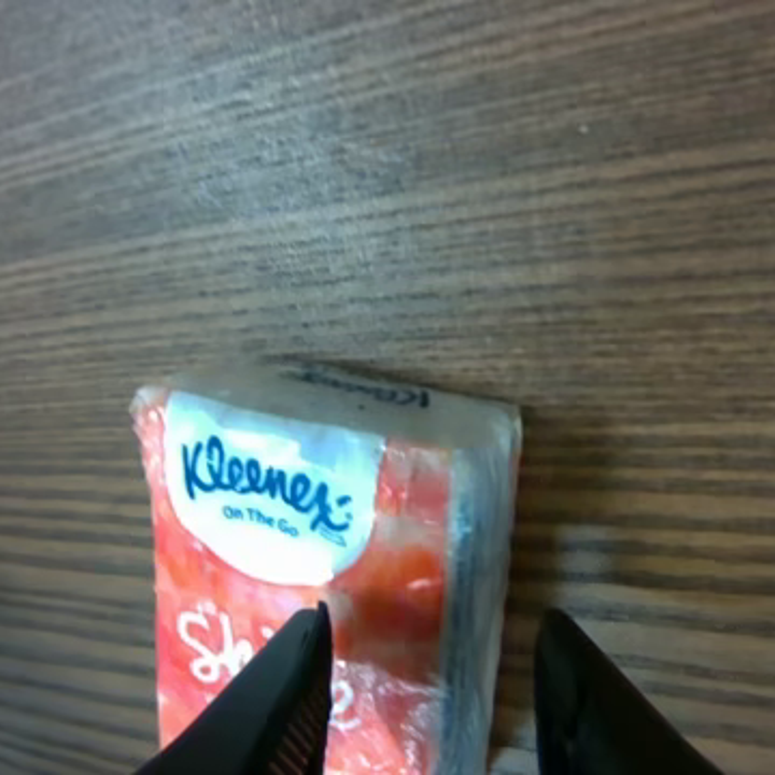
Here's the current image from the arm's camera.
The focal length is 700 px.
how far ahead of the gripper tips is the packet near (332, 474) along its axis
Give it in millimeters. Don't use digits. six millimetres
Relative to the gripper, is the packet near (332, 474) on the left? yes
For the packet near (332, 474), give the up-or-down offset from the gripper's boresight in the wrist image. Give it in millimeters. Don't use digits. twenty-three millimetres up
